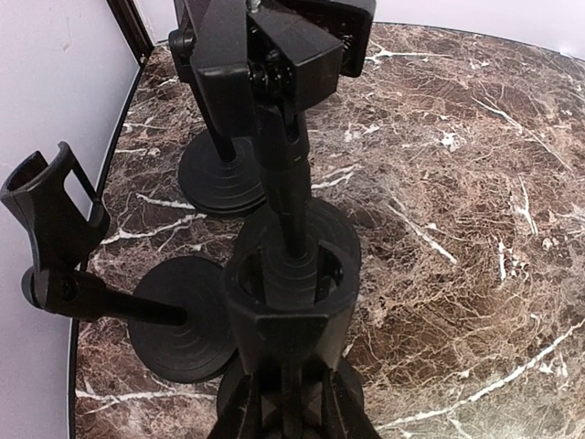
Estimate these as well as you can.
In this image, the depth of the spot at <237, 351> is roughly 23.3cm.
Checking the spot at <527, 128> against the spot at <233, 28>, the farther from the camera turns out to be the spot at <527, 128>.
The extra depth of the spot at <33, 55> over the spot at <245, 15> is 17.3cm.
The distance between the camera and the spot at <37, 258> comes out to 10.2cm.
Relative to the camera, the spot at <78, 420> sits at a depth of 21.9cm.
Measured in 3D, the distance from the spot at <237, 351> to the spot at <233, 28> is 22.8cm.
The distance of the spot at <37, 258> from the spot at <245, 15> is about 12.0cm.
The real-world distance between the spot at <527, 128> and the spot at <78, 420> is approximately 61.8cm.
